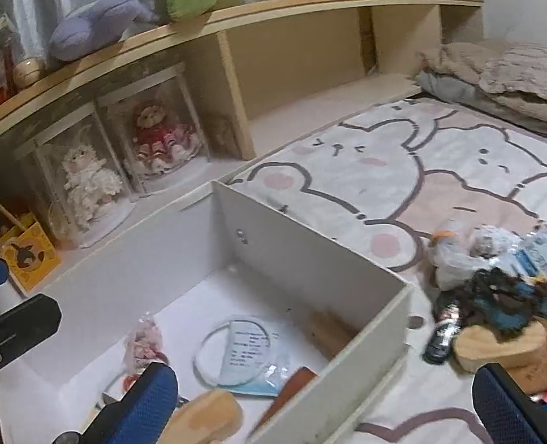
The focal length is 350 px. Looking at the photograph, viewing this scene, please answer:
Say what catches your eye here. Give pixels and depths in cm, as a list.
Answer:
- white open box (324, 284): 30.3 cm

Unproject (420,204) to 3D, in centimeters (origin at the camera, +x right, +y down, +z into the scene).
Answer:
(21.9, -3.1, 49.6)

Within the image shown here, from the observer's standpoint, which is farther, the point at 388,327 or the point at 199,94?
the point at 199,94

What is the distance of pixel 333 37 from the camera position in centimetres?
95.0

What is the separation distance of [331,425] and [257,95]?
82.8 cm

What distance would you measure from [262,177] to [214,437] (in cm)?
43.4

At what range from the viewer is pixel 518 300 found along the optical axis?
0.252 m

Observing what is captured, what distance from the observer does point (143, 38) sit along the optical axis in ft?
1.445

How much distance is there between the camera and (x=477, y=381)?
0.288ft

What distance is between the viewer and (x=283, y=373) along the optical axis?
0.971 ft

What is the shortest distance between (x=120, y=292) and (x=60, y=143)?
0.321 metres

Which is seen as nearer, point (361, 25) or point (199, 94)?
point (199, 94)

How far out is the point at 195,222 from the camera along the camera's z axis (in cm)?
39.6

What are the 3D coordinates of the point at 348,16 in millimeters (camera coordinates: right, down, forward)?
(205, -654, 945)

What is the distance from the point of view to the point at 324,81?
3.247 feet

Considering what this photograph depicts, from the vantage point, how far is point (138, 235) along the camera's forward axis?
355mm

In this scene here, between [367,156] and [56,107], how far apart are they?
572 millimetres

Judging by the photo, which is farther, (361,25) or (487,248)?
(361,25)
